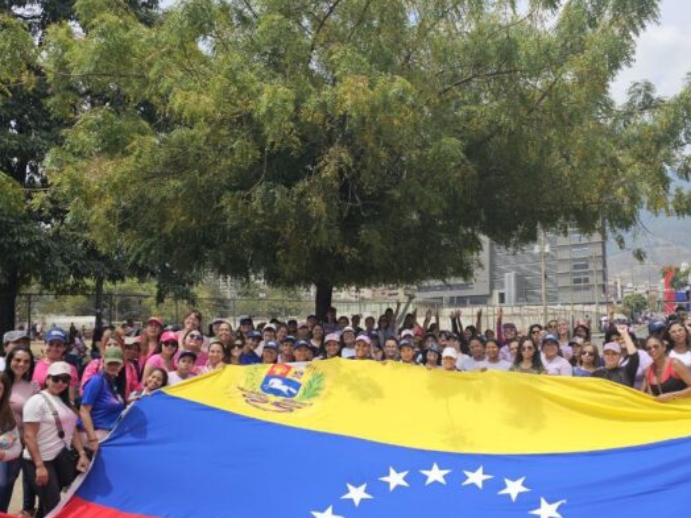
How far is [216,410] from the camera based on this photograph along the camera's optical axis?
22.3ft

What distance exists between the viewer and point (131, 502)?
242 inches

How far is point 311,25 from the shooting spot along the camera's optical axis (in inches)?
393

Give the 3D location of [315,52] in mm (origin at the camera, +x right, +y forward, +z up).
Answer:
(-375, 9778, 2689)

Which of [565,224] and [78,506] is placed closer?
[78,506]

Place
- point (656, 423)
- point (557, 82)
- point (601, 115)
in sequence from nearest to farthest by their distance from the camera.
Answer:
point (656, 423) → point (557, 82) → point (601, 115)

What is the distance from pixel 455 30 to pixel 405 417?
20.1 ft

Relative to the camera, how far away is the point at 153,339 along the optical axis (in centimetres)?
885

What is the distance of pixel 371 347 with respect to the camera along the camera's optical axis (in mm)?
9019

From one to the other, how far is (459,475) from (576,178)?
6.51 metres

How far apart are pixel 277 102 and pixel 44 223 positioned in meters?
13.8

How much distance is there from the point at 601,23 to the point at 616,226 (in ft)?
10.9

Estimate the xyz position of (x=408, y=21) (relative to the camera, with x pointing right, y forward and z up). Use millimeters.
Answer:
(867, 10219, 3250)

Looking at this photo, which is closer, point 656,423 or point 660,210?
point 656,423

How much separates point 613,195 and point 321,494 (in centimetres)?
797

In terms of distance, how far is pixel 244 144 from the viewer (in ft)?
30.0

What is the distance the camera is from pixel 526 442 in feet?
20.0

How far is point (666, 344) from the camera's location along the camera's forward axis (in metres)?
8.09

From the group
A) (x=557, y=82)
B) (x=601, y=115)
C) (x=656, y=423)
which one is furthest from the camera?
(x=601, y=115)

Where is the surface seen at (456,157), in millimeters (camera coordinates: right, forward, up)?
(1430, 9441, 1299)

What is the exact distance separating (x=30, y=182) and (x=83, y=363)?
7.46 m

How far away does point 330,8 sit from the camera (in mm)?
9789

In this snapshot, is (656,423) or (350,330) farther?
(350,330)
